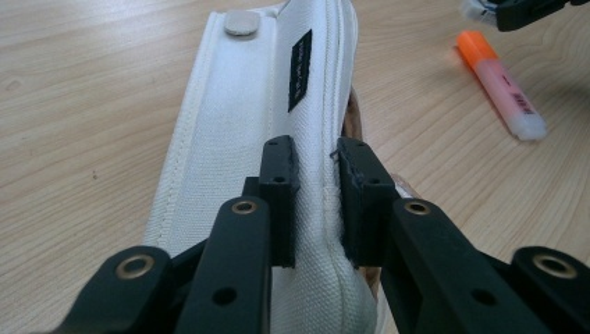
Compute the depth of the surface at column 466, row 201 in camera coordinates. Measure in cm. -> about 20.5 centimeters
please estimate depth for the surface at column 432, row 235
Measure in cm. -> about 6.6 centimeters
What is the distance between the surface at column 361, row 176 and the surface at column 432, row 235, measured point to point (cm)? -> about 2.6 centimeters
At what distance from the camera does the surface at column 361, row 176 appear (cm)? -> about 8.5 centimeters
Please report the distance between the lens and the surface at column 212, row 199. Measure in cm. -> about 16.8 centimeters
